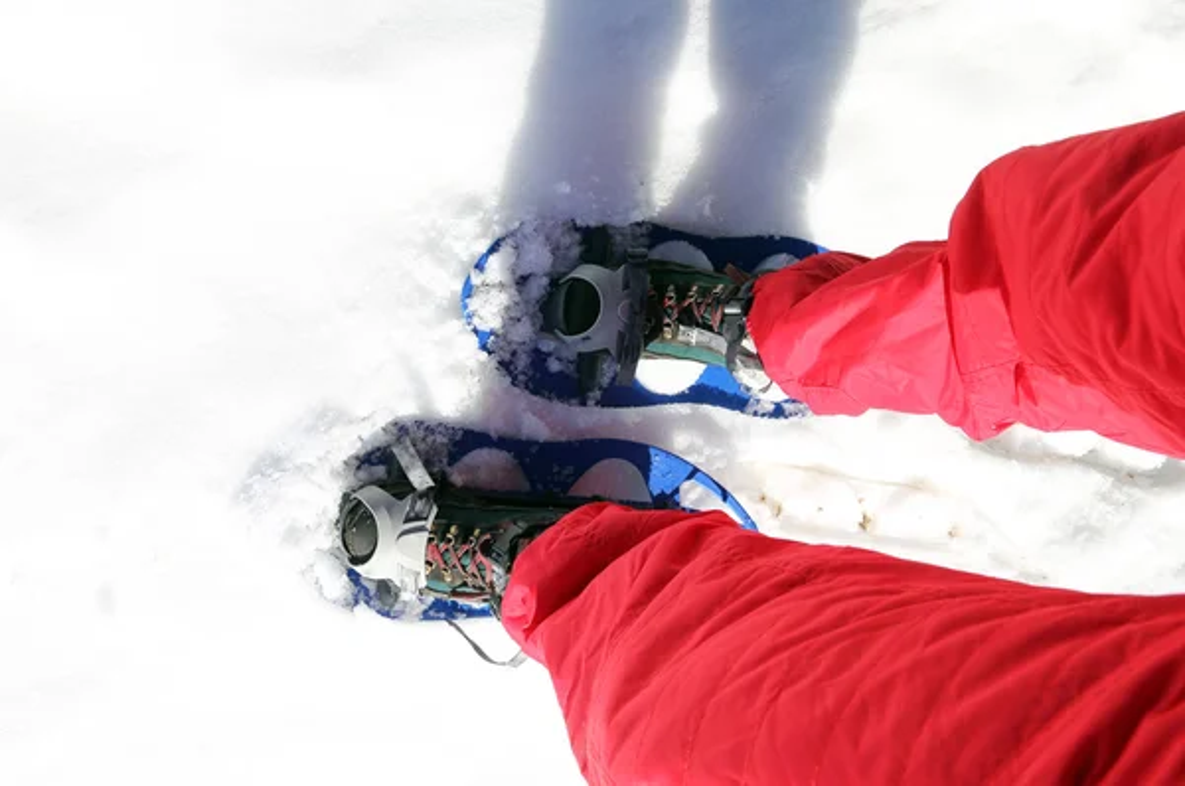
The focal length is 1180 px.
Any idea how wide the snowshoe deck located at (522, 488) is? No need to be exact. 21 cm
